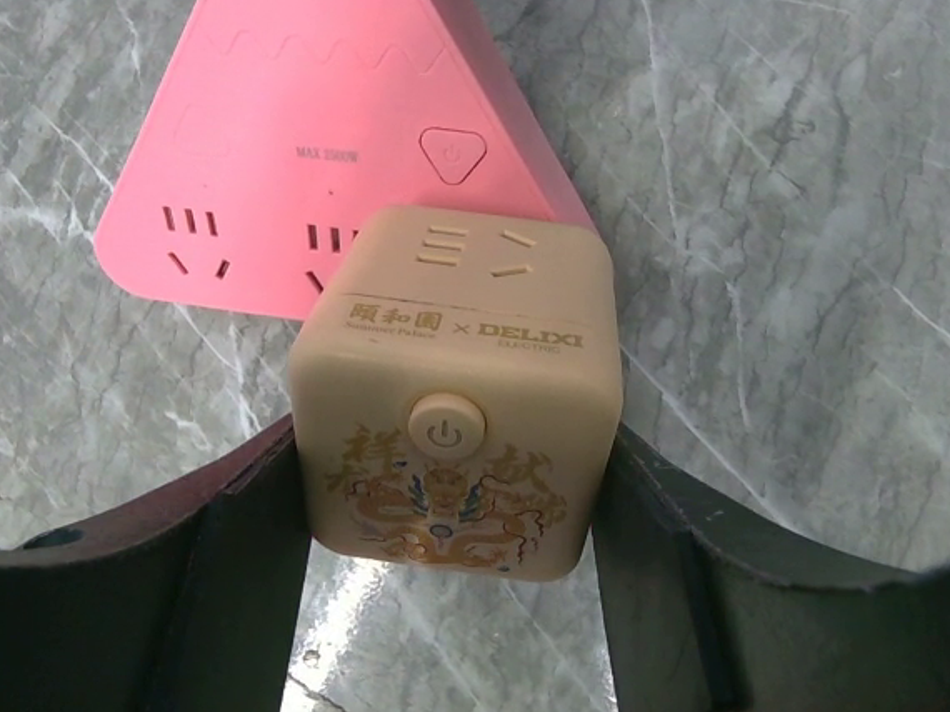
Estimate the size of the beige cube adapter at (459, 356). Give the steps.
Physical size ≈ 7.3 cm
Endpoints: (430, 564), (479, 214)
Size in the image = sqrt((479 - 430)^2 + (564 - 214)^2) = 353 px
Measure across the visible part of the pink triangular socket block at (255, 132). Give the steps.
Physical size ≈ 10.4 cm
Endpoints: (123, 174), (498, 57)
Size in the image = sqrt((498 - 123)^2 + (174 - 57)^2) = 393 px
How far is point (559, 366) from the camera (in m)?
0.105
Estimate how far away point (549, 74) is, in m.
0.217
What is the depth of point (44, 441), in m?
0.220
